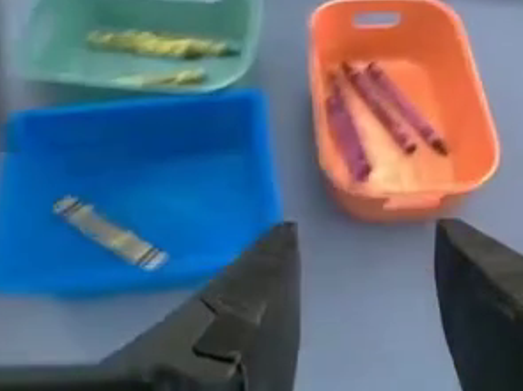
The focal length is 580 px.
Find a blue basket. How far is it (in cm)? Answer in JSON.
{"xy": [160, 158], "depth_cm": 38.5}
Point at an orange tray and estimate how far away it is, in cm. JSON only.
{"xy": [401, 32], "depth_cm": 42.2}
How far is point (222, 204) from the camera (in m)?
0.377
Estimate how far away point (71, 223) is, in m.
0.362
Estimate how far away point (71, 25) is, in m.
0.418
